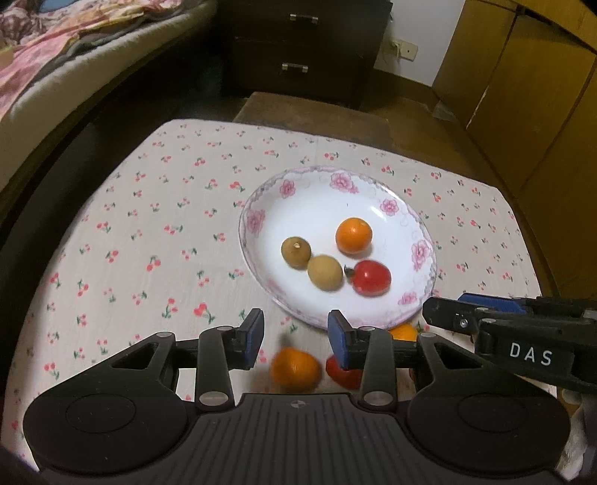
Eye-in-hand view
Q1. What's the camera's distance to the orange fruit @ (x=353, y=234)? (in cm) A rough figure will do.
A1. Its depth is about 24 cm.

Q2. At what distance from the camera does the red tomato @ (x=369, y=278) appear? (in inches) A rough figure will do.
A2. Maybe 9 in.

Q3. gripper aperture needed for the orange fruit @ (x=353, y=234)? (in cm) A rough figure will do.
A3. My estimate is 3 cm.

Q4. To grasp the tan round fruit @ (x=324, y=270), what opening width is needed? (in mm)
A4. I'd say 29 mm.

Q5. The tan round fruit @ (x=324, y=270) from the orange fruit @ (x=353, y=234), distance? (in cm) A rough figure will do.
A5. Around 4 cm.

